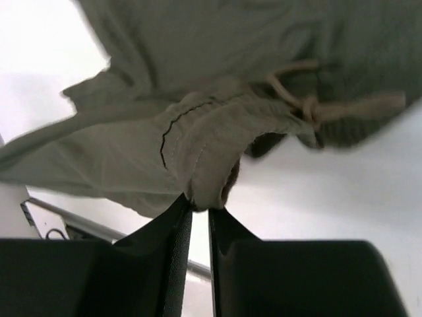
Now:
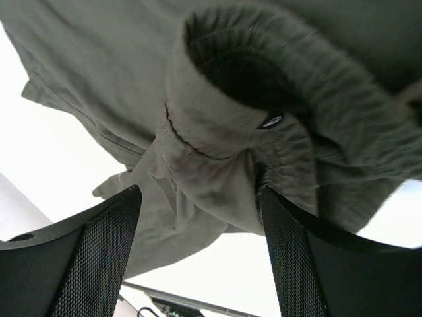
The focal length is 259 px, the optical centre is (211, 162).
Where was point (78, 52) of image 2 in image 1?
out of view
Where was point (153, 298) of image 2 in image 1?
[67, 225]
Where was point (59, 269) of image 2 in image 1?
on the gripper
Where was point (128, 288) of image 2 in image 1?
[44, 209]
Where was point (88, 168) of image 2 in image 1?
[57, 62]
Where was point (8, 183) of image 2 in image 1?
out of view
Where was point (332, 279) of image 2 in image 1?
on the gripper
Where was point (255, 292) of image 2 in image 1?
hidden
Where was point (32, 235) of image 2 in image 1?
on the gripper
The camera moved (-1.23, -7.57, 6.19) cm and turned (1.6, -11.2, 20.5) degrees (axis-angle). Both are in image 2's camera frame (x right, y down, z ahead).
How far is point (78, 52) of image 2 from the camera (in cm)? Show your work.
In image 1: out of view, so can't triangulate
Estimated depth ≈ 23.6 cm
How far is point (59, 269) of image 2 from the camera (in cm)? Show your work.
In image 1: it moves with the camera, so can't triangulate
Estimated depth ≈ 7.0 cm
